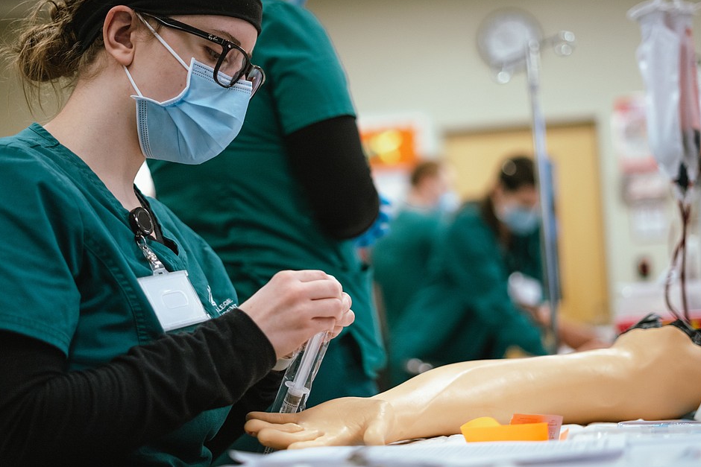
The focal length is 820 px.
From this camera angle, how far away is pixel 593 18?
534 centimetres

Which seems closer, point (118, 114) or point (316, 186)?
point (118, 114)

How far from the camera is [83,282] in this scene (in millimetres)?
841

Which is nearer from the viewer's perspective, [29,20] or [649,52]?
[29,20]

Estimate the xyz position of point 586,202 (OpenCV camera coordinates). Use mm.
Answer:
(1581, -205, 5479)

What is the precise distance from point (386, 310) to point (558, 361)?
9.69ft

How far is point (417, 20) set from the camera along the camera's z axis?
219 inches

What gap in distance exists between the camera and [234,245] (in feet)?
4.44

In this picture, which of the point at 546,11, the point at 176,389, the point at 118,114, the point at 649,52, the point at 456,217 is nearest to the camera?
the point at 176,389

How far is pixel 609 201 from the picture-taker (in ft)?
17.5

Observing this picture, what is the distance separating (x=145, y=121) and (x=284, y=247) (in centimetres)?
44

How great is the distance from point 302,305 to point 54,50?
460 millimetres

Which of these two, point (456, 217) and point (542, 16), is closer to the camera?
point (456, 217)

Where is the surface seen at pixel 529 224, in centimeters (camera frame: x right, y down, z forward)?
(73, -4, 334)

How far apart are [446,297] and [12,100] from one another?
7.66 feet

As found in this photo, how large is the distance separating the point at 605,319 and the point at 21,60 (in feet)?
14.7

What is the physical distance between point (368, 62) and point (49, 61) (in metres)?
4.74

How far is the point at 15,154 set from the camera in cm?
82

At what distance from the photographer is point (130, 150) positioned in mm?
986

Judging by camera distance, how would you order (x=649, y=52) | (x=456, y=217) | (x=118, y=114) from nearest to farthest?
(x=118, y=114) → (x=649, y=52) → (x=456, y=217)

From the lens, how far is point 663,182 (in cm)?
528

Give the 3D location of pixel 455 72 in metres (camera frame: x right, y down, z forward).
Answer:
(0.71, -1.09, 5.54)

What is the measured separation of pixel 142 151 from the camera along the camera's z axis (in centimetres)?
100
